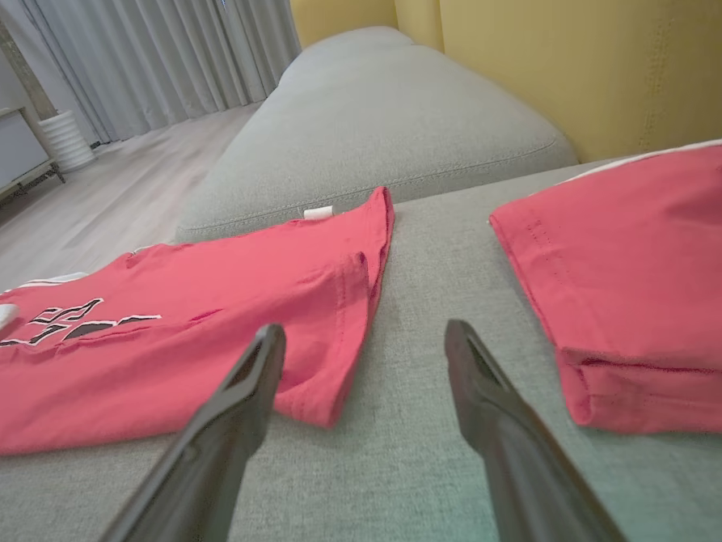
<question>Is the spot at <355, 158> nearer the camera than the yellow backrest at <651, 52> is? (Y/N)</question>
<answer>N</answer>
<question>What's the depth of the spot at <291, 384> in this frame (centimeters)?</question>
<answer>17.5 centimeters</answer>
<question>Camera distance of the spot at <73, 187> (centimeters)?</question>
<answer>244.2 centimeters</answer>
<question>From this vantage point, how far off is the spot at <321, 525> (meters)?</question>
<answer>0.131 meters</answer>
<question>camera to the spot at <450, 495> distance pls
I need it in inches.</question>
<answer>5.2 inches</answer>
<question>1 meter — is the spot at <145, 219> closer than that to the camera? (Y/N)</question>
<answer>N</answer>
